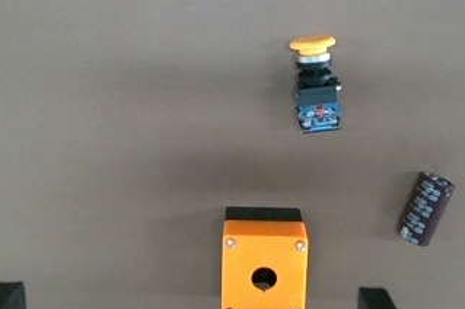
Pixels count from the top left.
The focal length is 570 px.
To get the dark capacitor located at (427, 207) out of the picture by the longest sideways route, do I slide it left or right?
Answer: Left
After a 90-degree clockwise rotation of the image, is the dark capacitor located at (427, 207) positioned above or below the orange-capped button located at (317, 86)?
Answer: Below
